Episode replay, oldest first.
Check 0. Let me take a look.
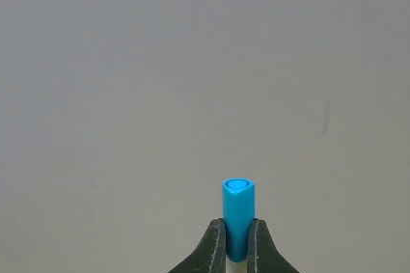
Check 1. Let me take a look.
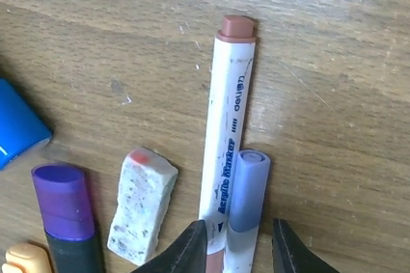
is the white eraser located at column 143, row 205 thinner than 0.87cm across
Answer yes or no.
no

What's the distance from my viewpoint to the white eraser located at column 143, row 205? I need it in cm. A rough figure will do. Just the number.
16

